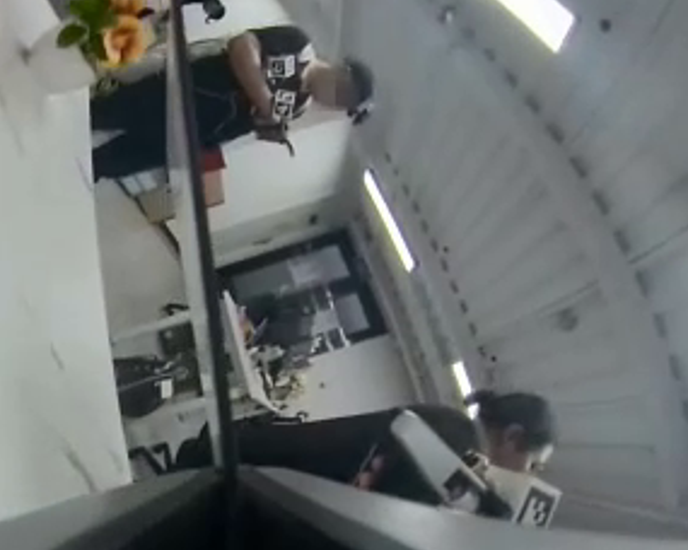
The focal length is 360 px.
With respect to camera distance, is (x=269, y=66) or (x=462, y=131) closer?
(x=269, y=66)

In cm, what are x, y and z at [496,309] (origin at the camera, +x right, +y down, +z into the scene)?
(137.6, 29.9, 339.7)

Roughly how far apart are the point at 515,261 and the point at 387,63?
2.286 metres

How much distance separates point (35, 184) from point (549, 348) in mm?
3247

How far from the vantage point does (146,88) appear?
1.172 metres

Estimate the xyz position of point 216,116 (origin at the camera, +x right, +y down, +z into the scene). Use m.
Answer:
(-0.441, -0.599, 1.241)

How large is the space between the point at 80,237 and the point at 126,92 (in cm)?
117.6

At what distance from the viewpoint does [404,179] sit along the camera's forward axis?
4283 millimetres

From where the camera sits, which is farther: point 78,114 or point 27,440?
point 78,114

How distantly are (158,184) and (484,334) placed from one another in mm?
3431

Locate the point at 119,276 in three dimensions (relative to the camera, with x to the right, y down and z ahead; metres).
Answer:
(-1.589, -0.007, 2.269)

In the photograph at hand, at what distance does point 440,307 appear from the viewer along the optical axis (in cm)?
403.4

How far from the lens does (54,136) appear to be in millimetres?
319

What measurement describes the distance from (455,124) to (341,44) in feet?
5.869

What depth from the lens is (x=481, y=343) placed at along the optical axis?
3773mm

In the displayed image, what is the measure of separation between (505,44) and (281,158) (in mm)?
2403

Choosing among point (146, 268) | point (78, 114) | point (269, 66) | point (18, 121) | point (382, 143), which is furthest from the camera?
point (382, 143)

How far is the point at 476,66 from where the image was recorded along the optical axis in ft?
7.864

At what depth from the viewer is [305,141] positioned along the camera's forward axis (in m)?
3.814

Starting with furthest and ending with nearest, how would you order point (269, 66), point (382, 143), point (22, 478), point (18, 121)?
point (382, 143), point (269, 66), point (18, 121), point (22, 478)

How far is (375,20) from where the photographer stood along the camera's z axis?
3.457 metres

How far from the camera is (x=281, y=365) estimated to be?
3.012 metres

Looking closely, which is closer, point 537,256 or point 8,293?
point 8,293
